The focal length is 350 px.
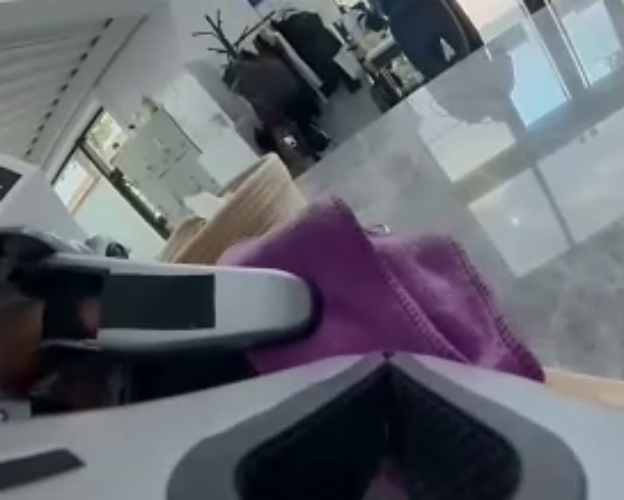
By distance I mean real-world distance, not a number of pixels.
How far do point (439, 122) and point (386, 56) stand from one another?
6.666 ft

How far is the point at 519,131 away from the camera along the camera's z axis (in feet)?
0.835

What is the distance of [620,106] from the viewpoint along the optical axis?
0.177m

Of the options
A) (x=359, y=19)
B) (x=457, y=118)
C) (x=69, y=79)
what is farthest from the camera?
(x=69, y=79)

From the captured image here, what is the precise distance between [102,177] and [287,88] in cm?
338.4

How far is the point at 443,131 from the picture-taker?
0.364m

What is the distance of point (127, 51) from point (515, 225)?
411.6 centimetres

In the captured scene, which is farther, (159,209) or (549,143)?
(159,209)

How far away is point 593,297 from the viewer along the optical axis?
0.127m

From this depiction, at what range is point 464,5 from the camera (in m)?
2.549

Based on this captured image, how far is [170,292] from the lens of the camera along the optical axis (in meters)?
0.141

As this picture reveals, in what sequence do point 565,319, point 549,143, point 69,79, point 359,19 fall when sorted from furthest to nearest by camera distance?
point 69,79 → point 359,19 → point 549,143 → point 565,319

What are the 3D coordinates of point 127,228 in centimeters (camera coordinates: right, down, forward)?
(-262.5, -24.2, 483.9)

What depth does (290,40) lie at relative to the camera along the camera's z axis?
255.7 cm

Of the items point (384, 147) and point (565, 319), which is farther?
point (384, 147)

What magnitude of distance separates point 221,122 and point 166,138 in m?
0.624

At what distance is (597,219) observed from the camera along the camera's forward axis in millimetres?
148

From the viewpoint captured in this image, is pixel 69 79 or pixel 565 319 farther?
pixel 69 79

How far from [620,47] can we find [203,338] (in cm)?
41.2

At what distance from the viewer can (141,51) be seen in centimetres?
311.3

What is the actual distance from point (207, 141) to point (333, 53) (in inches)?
54.09

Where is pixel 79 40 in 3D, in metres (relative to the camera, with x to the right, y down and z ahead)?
(-2.386, -1.901, 2.820)

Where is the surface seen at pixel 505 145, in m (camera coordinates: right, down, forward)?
(0.165, -0.087, 0.257)
